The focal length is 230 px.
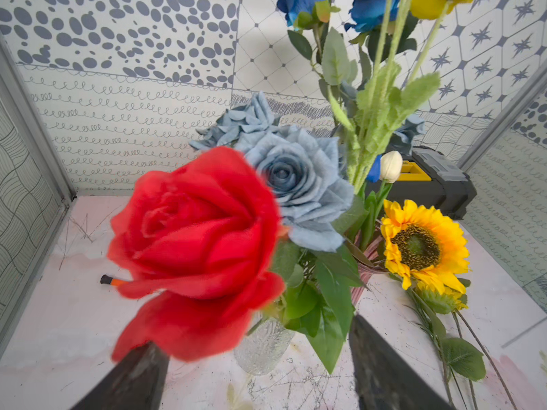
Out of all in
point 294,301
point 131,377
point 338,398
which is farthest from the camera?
point 338,398

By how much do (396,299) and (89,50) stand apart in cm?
77.0

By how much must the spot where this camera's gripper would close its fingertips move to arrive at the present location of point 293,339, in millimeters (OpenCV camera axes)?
(40, 182, 332)

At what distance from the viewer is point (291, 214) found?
0.14 m

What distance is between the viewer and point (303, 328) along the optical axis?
22.7 centimetres

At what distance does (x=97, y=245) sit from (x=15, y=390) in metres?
0.22

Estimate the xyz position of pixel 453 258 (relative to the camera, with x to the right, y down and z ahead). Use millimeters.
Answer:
(189, 53, 255)

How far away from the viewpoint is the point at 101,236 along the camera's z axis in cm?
47.2

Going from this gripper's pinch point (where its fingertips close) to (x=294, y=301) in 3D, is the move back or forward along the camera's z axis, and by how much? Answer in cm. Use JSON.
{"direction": "forward", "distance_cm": 13.1}

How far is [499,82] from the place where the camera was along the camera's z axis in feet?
2.10

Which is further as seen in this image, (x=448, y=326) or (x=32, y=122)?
(x=448, y=326)

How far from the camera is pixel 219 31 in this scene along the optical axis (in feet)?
1.36

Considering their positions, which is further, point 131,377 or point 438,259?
point 438,259

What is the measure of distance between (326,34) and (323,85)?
51 millimetres

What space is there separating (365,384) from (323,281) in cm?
10.5

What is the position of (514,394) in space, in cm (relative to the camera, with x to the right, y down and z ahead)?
(44.0, 32.6, 45.7)

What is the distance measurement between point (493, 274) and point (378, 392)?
2.656 feet

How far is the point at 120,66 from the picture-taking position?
0.41 m

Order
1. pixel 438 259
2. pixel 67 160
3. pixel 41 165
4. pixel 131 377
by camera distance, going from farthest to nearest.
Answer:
pixel 67 160, pixel 41 165, pixel 438 259, pixel 131 377

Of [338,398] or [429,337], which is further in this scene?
[429,337]

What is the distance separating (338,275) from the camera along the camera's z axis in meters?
0.21

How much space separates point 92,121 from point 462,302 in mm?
859

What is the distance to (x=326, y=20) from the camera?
9.62 inches

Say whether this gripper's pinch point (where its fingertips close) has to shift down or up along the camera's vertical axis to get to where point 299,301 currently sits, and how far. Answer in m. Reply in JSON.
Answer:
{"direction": "down", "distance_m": 0.039}

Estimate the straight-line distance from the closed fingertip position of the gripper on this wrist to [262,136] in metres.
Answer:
0.12

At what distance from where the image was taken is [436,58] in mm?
553

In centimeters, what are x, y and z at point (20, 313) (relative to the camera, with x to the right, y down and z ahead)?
(-41.2, 16.6, 35.4)
